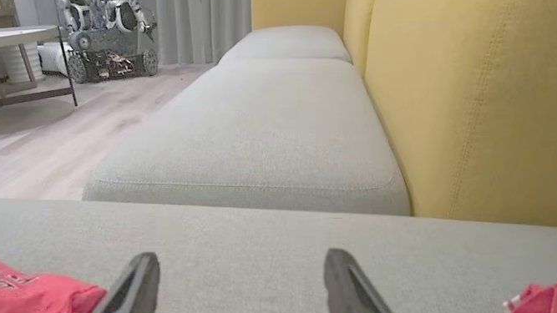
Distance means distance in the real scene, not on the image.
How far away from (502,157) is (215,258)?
39.2cm

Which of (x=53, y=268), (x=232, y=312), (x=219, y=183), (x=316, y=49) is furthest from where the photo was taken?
(x=316, y=49)

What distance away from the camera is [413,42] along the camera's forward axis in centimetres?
83.7

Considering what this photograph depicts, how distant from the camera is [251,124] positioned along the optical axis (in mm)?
825

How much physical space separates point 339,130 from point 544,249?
1.502 feet

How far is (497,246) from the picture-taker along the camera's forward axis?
1.392 feet

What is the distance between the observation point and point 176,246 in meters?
0.403

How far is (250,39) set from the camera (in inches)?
93.82

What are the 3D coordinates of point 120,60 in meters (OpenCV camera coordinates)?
(-1.259, -0.759, 3.329)

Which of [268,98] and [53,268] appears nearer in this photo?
[53,268]

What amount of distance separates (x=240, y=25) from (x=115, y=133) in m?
2.110

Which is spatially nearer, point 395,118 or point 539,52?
point 539,52

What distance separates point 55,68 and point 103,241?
3630 millimetres

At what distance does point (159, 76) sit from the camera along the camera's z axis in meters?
3.402

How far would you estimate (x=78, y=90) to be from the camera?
2.988m

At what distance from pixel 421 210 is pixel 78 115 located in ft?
7.188

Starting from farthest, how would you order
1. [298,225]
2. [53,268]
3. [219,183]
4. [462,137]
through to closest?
1. [219,183]
2. [462,137]
3. [298,225]
4. [53,268]

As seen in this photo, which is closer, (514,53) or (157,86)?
(514,53)

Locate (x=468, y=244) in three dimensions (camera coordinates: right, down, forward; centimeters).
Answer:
(19.1, 8.9, 42.4)

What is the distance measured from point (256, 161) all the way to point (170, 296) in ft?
1.284

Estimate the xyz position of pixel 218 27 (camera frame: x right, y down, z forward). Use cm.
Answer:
(-54.3, -111.8, 384.0)

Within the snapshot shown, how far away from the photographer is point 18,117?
235.7 cm

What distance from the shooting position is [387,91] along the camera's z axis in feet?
3.376
